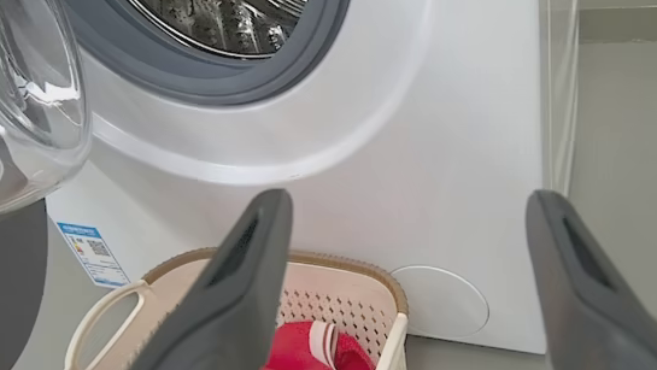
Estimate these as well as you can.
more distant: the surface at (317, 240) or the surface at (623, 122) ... surface at (623, 122)
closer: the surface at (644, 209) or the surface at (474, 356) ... surface at (474, 356)
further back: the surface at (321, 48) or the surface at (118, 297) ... surface at (118, 297)
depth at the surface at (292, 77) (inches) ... 20.4
